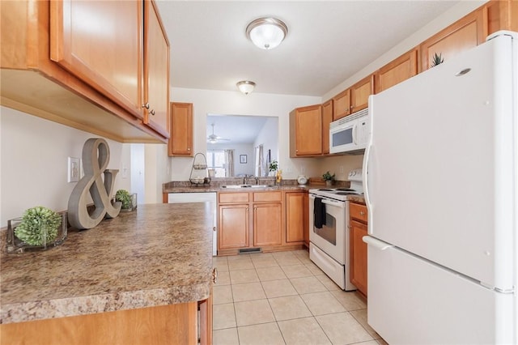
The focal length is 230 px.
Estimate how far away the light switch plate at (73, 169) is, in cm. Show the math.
Opposite edges: (73, 157), (73, 182)
Physical size ~ 12.1 cm
Apparent size = 182 - 157 = 25 px
Depth = focal length * physical size / apparent size = 230 * 12.1 / 25 = 111.3 cm
